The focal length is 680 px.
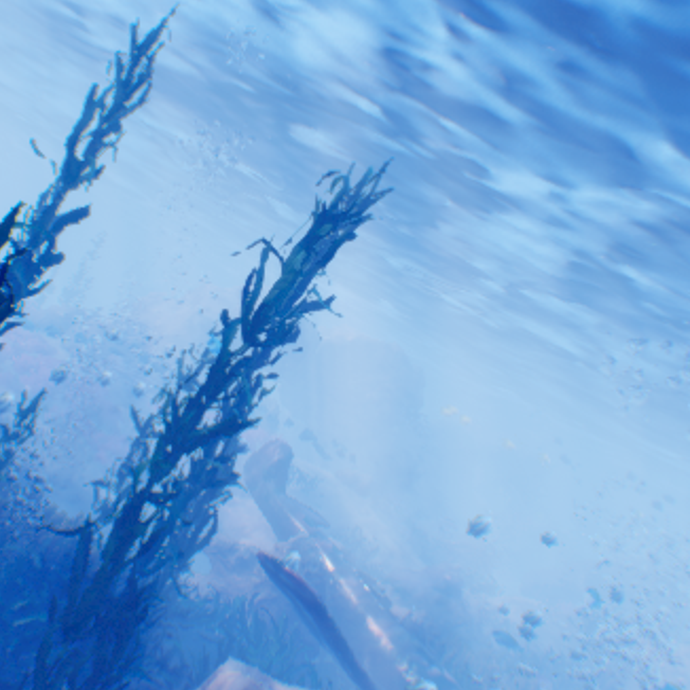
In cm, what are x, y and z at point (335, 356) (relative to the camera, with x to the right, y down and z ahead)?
(-77, 52, 4016)

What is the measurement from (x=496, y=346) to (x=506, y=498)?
18.6m

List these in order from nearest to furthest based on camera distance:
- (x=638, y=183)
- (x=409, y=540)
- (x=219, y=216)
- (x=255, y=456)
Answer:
1. (x=638, y=183)
2. (x=255, y=456)
3. (x=409, y=540)
4. (x=219, y=216)

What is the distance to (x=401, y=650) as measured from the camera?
1630 cm

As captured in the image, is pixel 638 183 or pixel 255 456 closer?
pixel 638 183

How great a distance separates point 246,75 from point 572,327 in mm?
17518

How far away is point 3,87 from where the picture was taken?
123 feet

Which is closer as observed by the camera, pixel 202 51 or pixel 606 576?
pixel 202 51

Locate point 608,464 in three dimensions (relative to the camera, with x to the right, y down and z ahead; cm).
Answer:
(2798, 1251, 7772)

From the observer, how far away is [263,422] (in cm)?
3446

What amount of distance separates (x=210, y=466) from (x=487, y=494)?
5347cm

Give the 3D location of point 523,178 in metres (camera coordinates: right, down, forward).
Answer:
(4.49, -4.33, 17.60)

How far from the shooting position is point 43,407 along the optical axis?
25388 mm

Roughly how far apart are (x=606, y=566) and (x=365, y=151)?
31.2 m

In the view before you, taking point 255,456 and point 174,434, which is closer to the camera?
point 174,434

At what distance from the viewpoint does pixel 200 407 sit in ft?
25.0

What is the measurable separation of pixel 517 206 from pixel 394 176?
13.9 feet

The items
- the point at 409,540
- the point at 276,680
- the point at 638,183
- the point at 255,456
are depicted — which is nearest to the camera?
the point at 276,680

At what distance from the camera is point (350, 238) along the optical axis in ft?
26.6

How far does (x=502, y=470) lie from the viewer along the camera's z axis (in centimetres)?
5723

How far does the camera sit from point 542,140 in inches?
601

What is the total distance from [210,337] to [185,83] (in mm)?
14330

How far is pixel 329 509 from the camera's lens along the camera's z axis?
29468mm
